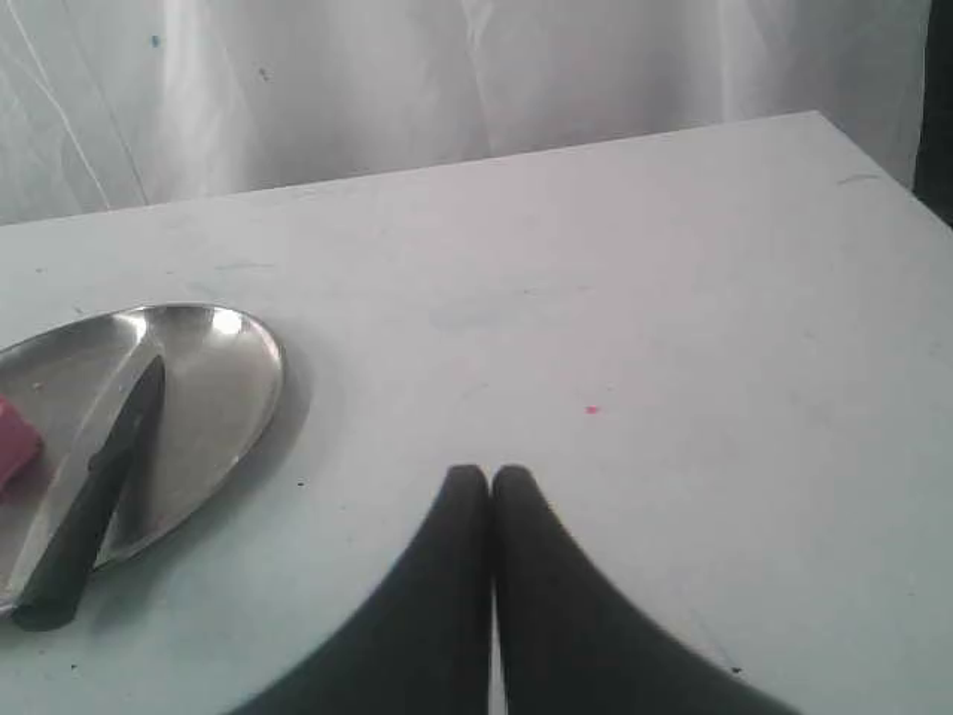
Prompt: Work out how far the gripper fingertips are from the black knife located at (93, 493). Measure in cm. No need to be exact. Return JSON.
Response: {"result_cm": 33}

